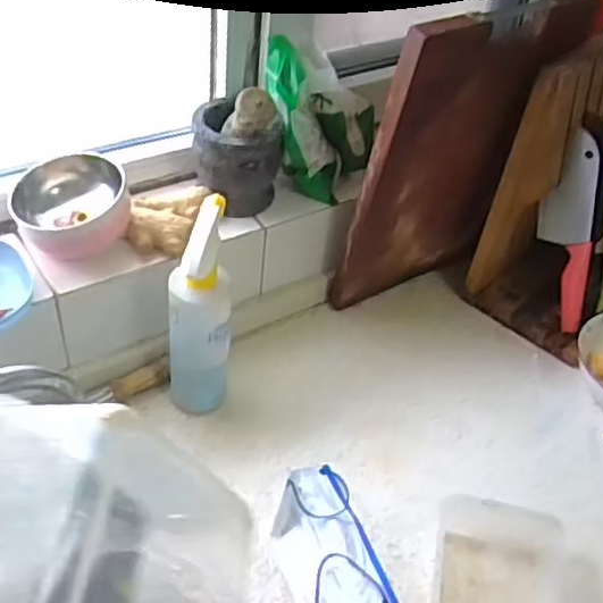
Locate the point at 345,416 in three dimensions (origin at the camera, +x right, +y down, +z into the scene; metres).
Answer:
(0.053, 0.136, 0.836)

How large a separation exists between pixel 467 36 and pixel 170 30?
0.576 m

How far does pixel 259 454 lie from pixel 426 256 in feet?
1.273

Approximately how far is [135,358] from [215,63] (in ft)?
1.185

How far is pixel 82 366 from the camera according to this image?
0.783 m

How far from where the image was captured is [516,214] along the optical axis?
0.930 meters

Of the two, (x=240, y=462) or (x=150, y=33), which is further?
(x=150, y=33)

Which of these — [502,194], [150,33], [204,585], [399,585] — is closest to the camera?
[204,585]

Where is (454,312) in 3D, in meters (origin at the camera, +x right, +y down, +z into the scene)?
(0.220, 0.016, 1.011)

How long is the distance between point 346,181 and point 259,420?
332 mm

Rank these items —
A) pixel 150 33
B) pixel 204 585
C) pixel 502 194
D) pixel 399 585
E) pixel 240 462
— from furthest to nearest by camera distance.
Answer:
pixel 150 33 > pixel 502 194 > pixel 240 462 > pixel 399 585 > pixel 204 585

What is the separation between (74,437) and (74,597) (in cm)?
5.3

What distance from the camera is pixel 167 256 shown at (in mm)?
785

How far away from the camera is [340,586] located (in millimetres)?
668

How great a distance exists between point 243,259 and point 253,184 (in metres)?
0.091

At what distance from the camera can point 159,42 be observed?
1117 mm

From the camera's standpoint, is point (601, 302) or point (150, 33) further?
point (150, 33)

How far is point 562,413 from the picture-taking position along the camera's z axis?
911 mm

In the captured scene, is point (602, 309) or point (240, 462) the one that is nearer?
point (240, 462)

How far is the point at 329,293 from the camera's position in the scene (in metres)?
0.960

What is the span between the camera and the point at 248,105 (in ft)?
2.475

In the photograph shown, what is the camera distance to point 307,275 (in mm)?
972

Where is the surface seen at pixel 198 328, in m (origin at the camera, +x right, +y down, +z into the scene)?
(-0.106, 0.028, 0.723)
